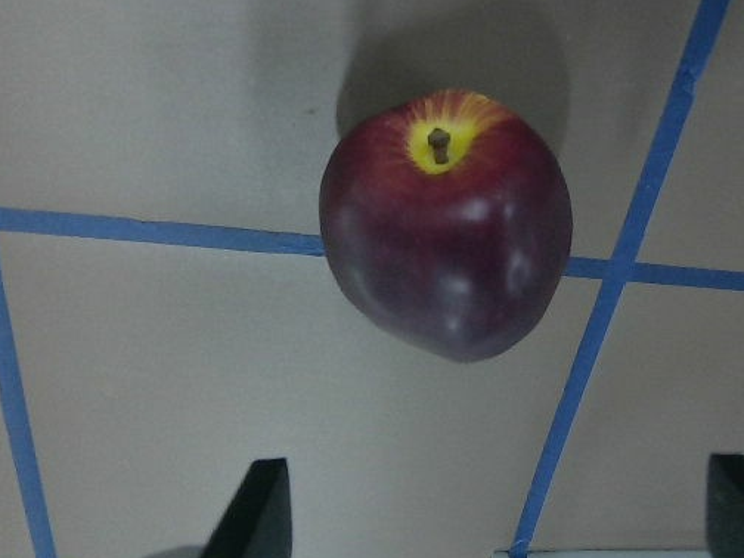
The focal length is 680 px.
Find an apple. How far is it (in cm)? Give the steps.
Pixel: (445, 204)
Edge pixels: (329, 160), (560, 275)
Size in the image = sqrt((560 - 329)^2 + (275 - 160)^2) = 258 px
True size: about 7.6 cm
Depth = focal length * true size / size in the image = 680 * 7.6 / 258 = 20.0 cm
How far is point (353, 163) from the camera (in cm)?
19.4
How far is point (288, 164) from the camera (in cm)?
24.2
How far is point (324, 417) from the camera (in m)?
0.307
